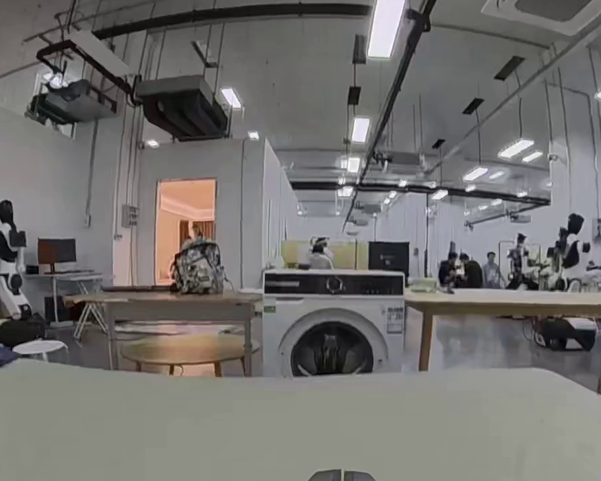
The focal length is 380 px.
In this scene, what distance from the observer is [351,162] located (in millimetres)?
8569

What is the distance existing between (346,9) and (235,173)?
11.822 ft

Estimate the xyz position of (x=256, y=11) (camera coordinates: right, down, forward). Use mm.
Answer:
(-542, -2618, 3921)

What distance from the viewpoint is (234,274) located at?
6.569 metres

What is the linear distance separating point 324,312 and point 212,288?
0.577 meters

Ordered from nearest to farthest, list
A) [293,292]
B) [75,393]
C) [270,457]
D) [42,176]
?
1. [270,457]
2. [75,393]
3. [293,292]
4. [42,176]

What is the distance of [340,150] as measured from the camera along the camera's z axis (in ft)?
28.665

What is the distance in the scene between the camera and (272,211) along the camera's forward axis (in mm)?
7557

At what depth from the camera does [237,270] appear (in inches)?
258.91

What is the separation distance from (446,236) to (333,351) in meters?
7.020

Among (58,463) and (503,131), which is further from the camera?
(503,131)

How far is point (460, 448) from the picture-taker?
0.548 meters

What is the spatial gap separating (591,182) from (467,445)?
6.942m

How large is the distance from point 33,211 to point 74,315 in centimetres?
170.0

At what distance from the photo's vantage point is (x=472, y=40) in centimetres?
611.5

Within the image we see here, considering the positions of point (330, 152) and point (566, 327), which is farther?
point (330, 152)

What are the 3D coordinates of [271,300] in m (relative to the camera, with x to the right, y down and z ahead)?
(-0.120, 0.242, 1.547)

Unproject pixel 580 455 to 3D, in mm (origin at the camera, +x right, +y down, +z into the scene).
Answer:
(472, 346, 453)

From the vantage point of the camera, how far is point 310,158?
8.872m

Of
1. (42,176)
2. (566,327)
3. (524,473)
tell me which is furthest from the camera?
(42,176)

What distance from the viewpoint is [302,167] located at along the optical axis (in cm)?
890.9

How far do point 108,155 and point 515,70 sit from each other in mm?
8116

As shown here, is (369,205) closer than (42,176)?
No
